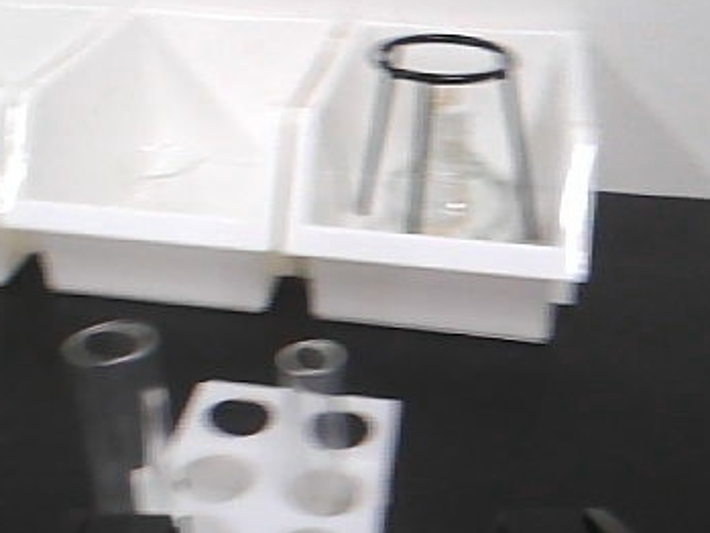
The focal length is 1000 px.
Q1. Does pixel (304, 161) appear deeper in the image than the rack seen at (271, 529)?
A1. yep

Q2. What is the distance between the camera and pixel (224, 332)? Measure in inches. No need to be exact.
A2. Somewhere near 22 inches.

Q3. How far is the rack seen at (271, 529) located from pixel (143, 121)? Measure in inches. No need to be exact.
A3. Estimated: 19 inches.

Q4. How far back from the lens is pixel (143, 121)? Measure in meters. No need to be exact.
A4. About 0.72 meters from the camera.

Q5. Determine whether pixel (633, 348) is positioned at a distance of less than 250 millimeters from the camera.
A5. nope

